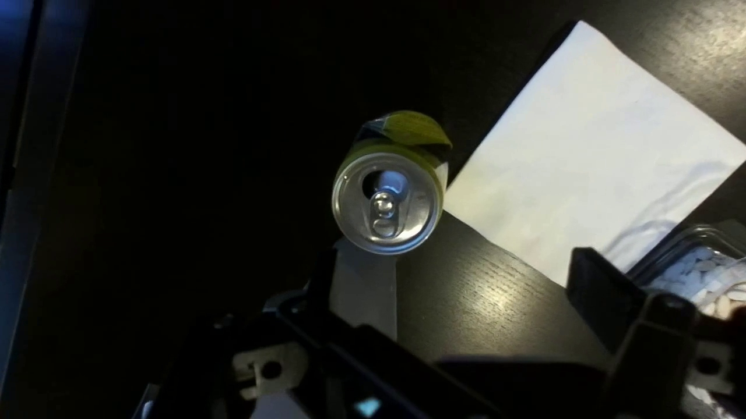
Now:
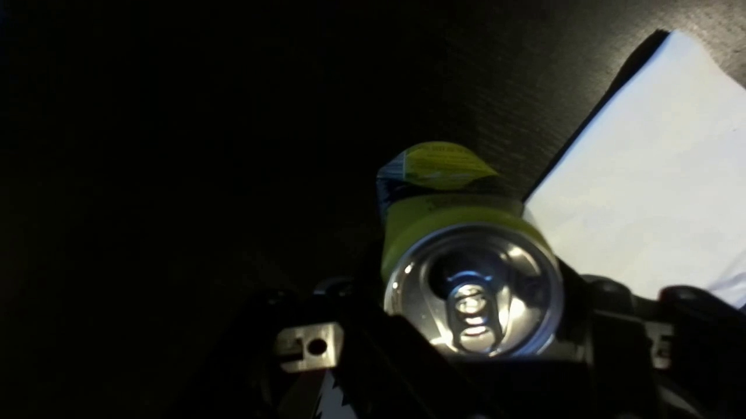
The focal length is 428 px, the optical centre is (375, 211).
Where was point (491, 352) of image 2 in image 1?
[389, 238]
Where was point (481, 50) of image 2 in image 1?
[431, 35]
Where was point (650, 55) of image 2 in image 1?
[563, 40]
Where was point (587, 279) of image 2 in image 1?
on the gripper
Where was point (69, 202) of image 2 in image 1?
[133, 146]
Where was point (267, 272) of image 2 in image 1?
[273, 204]
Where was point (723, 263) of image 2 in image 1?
[632, 212]
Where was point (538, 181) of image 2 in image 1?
[479, 139]
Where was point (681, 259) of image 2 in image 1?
[597, 207]
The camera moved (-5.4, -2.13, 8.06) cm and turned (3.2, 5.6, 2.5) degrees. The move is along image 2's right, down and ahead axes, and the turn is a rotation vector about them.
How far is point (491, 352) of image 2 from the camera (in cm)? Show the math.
Same point in image 1: (389, 238)
Lens distortion: small
With the camera's turn undone = (389, 238) rotated by (-3.2, -5.6, -2.5) degrees = (349, 262)
Shift in x = 349 - 491 = -142 px
Pixels from centre = 349 - 375 = -26 px
Depth = (focal length · move right - pixels from centre · move ahead) / shift = (428 · (-5.4) - (-26) · 8.06) / (-142) = (-2311.2 - (-209.56)) / (-142) = -2101.64 / (-142) = 14.8 cm
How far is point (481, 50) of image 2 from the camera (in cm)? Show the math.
Same point in image 1: (431, 35)
Lens distortion: small
With the camera's turn undone = (431, 35) rotated by (-3.2, -5.6, -2.5) degrees = (381, 62)
Shift in x = 381 - 481 = -100 px
Pixels from centre = 381 - 375 = 6 px
Depth = (focal length · move right - pixels from centre · move ahead) / shift = (428 · (-5.4) - 6 · 8.06) / (-100) = (-2311.2 - 48.36) / (-100) = -2359.56 / (-100) = 23.6 cm
